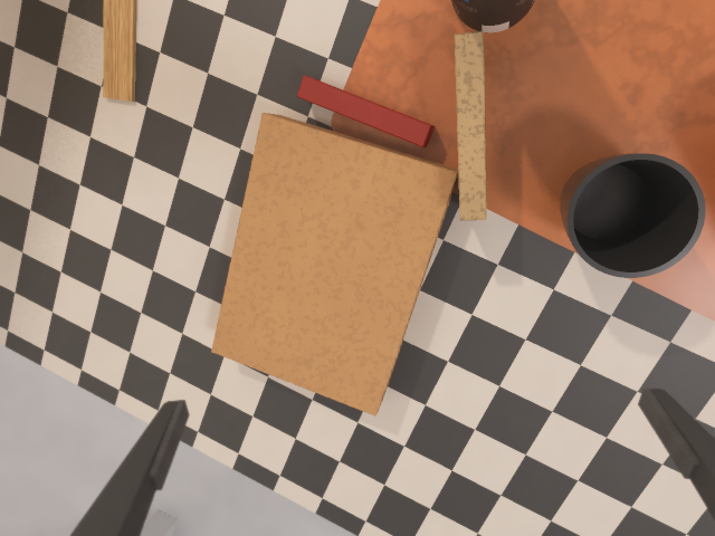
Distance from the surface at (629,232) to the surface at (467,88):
14.4 centimetres
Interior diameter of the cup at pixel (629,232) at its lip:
5.9 centimetres
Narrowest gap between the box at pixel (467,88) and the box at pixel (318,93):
1.8 centimetres
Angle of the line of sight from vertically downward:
19 deg
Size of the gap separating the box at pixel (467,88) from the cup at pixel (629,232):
4.2 centimetres
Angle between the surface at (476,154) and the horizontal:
0 deg
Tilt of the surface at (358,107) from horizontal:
0 deg
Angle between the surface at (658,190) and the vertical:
6 deg
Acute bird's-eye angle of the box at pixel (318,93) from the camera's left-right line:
21 deg
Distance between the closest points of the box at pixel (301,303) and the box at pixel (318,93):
0.8 centimetres
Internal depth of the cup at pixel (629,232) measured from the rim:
6.9 centimetres
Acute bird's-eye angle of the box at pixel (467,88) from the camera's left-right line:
86 deg
